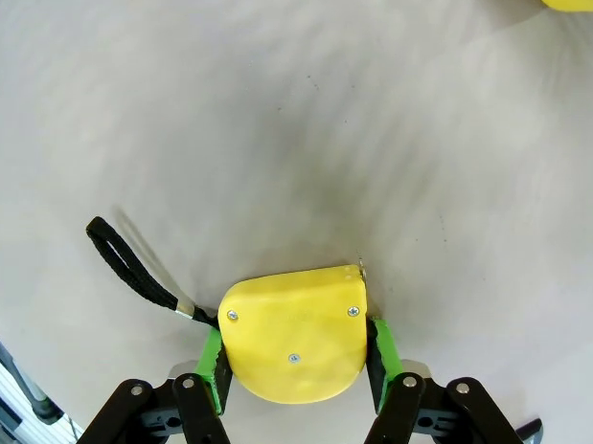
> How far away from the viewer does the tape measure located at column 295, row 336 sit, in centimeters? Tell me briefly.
Measured from the camera, the tape measure located at column 295, row 336 is 12.0 centimetres away.
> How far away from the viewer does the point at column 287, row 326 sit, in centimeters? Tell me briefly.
Measured from the camera, the point at column 287, row 326 is 11.9 centimetres away.
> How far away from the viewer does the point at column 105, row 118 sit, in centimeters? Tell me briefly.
Measured from the camera, the point at column 105, row 118 is 12.6 centimetres away.
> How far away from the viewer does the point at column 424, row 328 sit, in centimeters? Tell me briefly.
Measured from the camera, the point at column 424, row 328 is 15.0 centimetres away.
